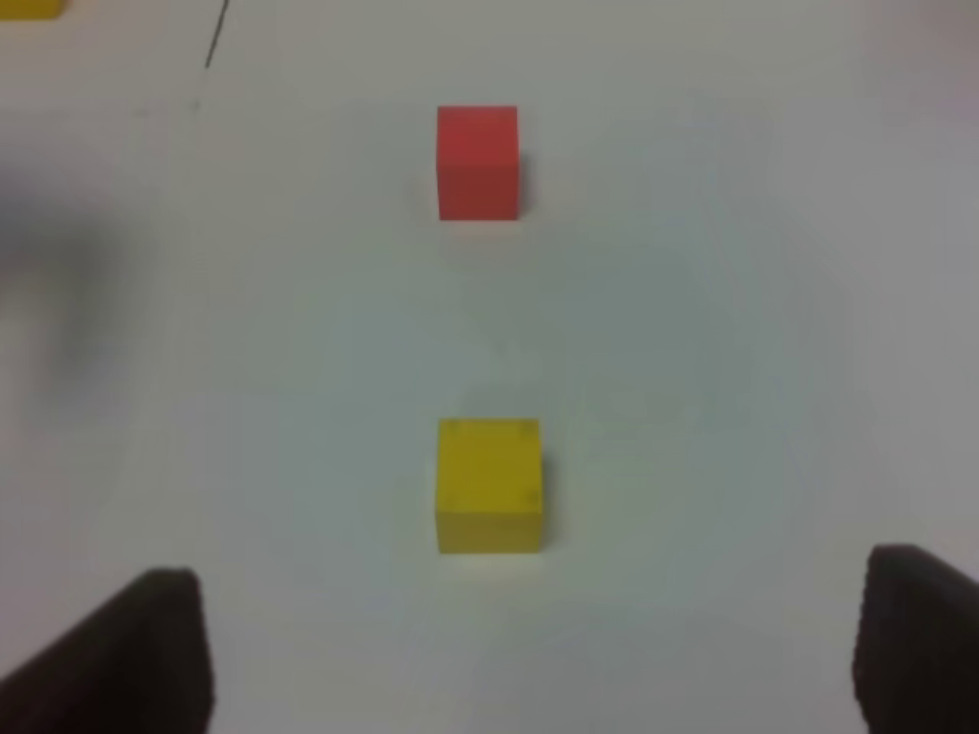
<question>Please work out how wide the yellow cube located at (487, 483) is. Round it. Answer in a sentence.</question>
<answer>From the image, the width of the yellow cube located at (487, 483) is estimated at 4 cm.</answer>
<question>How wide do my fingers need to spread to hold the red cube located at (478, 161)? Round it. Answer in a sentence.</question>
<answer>A gripper closing on the red cube located at (478, 161) needs an opening of about 4 cm.</answer>
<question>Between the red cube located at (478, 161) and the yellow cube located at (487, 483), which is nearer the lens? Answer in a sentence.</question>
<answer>Comparing the yellow cube located at (487, 483) and the red cube located at (478, 161), the smaller distance from the camera belongs to the yellow cube.</answer>
